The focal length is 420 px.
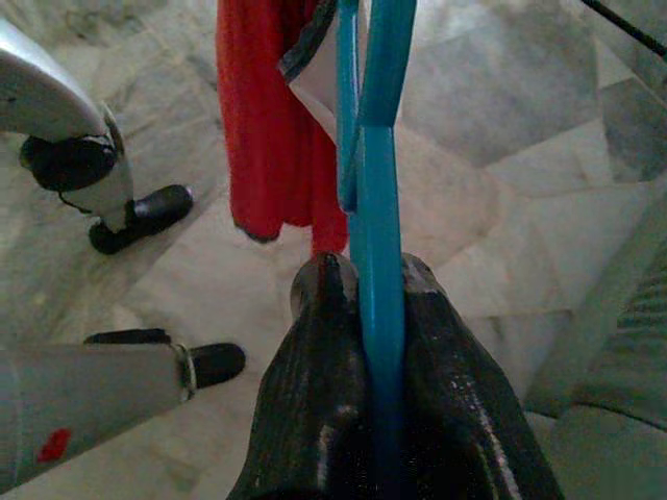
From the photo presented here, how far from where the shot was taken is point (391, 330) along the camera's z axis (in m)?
0.07

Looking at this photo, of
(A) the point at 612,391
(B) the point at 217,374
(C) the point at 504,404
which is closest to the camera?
(C) the point at 504,404

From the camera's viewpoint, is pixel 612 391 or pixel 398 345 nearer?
pixel 398 345

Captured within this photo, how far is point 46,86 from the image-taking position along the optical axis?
327 mm

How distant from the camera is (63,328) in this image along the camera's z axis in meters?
0.68

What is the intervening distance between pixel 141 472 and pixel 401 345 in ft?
2.40

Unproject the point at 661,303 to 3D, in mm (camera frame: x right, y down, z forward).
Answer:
(351, 54, 450)

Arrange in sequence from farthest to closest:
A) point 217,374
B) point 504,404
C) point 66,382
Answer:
point 217,374
point 66,382
point 504,404

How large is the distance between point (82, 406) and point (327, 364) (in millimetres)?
276

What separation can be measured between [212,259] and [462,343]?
69.4 cm

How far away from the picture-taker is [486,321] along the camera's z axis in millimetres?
736

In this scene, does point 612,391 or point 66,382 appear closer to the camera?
point 66,382

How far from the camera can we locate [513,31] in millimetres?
861

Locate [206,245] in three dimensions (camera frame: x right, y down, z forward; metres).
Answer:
(-0.219, -0.013, 0.723)

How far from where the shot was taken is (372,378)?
2.51 inches

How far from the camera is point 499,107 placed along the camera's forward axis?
825 mm

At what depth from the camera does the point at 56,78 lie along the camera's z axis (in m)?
0.33

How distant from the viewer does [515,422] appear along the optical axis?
0.06 meters

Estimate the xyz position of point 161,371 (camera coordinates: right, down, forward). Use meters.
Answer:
(-0.149, 0.102, 0.361)

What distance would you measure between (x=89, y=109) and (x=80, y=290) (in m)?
0.42

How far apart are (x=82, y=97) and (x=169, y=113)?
1.373ft

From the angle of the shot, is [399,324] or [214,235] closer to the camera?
[399,324]

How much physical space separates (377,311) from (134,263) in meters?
0.73
